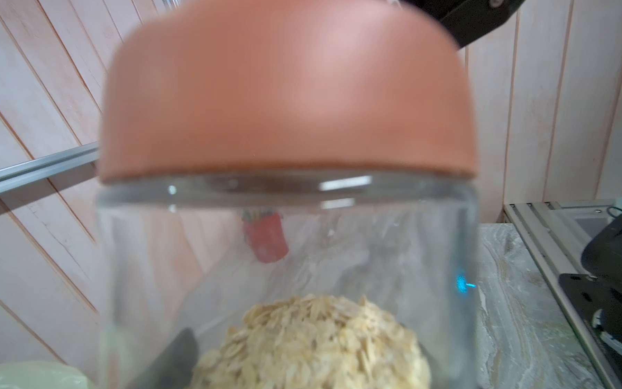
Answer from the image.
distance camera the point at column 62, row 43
41.5 cm

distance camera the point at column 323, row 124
6.5 cm

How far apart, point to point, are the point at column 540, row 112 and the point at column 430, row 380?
64.2 cm

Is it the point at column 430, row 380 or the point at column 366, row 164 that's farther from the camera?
the point at column 366, row 164

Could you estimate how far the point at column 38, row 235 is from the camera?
36.2 cm

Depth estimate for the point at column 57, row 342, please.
36.4 cm

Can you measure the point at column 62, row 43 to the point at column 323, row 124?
63.2 cm

